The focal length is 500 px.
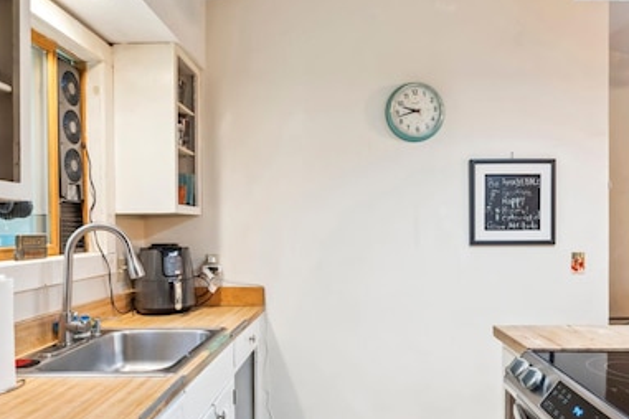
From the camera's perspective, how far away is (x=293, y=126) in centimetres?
276

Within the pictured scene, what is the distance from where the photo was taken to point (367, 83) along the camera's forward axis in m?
2.73

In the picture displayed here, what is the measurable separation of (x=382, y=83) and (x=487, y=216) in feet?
3.01

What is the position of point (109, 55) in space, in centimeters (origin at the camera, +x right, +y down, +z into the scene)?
(-92, -70, 247)

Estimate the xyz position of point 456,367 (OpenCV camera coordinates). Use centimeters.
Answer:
(77, 85, 261)

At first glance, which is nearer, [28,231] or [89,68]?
[28,231]

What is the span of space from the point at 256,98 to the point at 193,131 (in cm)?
37

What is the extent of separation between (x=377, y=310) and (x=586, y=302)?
114cm

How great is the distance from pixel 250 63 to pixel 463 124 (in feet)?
3.90

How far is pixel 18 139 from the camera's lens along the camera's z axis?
1241 millimetres

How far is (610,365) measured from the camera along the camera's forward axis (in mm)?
1245

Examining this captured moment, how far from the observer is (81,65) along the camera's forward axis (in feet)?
7.96

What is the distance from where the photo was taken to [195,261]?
2.78 metres

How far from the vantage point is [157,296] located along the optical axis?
2.39m

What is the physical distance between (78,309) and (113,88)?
102 centimetres

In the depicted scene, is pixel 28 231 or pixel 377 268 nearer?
pixel 28 231

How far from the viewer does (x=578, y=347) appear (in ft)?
4.84

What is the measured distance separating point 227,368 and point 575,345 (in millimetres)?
1240

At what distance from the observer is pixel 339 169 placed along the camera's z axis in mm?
2718

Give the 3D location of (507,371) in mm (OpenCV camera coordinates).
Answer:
(584, 490, 1435)
